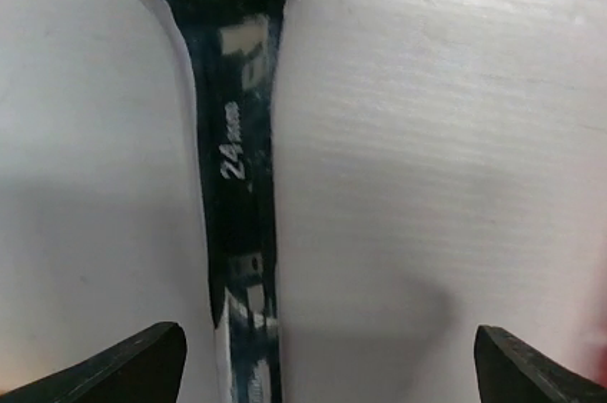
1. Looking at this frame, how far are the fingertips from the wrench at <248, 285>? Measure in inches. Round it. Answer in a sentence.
Distance from the claw tips to the wrench at <248, 285> is estimated at 1 in.
